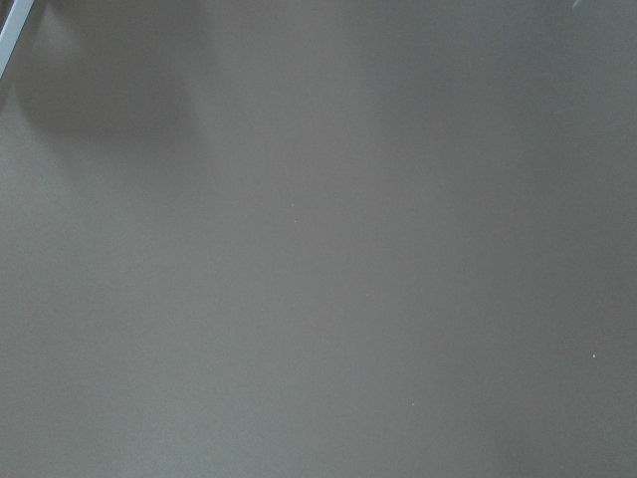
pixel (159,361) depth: 31.9 cm
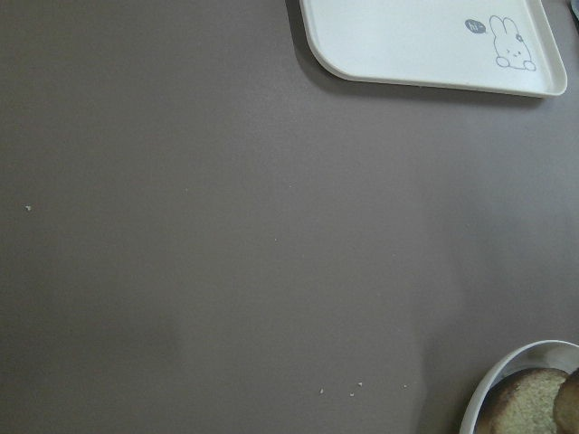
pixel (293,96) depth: 31.2 cm
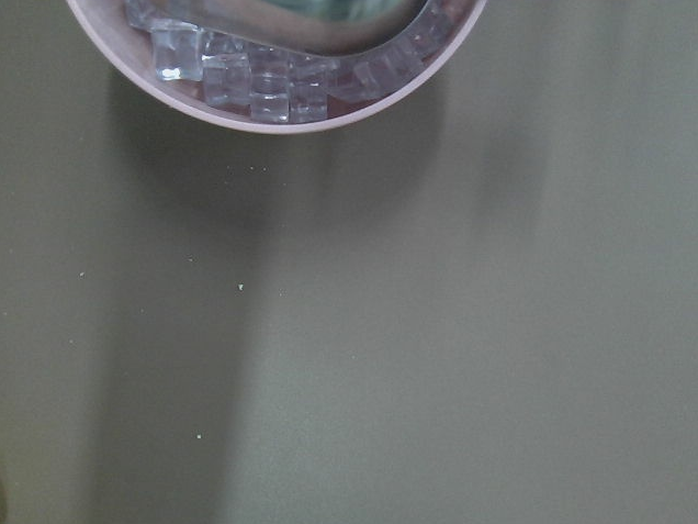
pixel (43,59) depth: 30.9 cm
